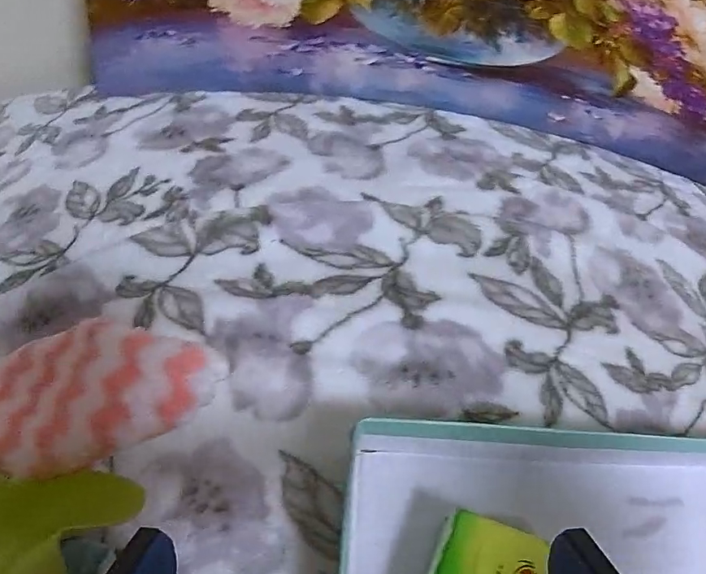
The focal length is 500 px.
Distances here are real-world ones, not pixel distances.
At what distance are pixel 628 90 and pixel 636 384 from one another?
0.263 meters

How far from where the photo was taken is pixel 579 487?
0.202 meters

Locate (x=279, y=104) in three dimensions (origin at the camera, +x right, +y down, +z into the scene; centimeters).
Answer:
(-5.8, -15.1, 38.6)

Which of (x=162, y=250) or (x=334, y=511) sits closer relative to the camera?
(x=334, y=511)

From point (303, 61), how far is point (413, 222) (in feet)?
0.614

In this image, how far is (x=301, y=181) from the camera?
32.1cm

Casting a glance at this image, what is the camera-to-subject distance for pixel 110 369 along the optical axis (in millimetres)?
138

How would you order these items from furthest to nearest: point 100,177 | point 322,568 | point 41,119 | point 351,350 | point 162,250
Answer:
point 41,119, point 100,177, point 162,250, point 351,350, point 322,568

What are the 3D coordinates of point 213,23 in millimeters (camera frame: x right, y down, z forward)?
(-110, -220, 357)

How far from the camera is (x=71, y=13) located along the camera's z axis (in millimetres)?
386

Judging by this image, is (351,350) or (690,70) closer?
(351,350)

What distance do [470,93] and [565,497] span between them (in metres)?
0.317

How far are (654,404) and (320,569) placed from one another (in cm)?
20.1

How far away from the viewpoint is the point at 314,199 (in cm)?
31.1

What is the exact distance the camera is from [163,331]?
0.242m

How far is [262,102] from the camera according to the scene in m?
0.386

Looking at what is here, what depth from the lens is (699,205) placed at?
0.375m

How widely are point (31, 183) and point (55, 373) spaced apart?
255 millimetres

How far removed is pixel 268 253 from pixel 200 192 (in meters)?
0.074

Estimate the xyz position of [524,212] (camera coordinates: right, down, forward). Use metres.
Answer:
(0.113, -0.053, 0.320)

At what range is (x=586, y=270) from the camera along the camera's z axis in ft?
0.965

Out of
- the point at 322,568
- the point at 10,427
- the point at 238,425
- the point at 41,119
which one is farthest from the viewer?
the point at 41,119

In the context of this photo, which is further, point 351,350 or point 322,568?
point 351,350
